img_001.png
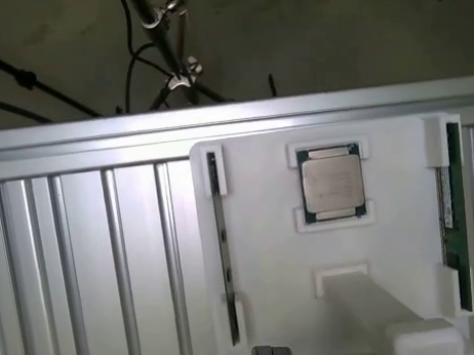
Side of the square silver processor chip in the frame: right.
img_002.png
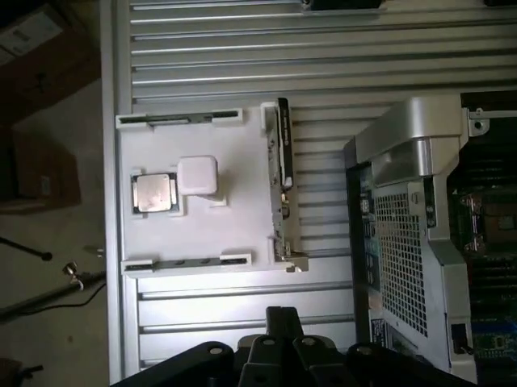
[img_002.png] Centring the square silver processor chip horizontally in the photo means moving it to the right.
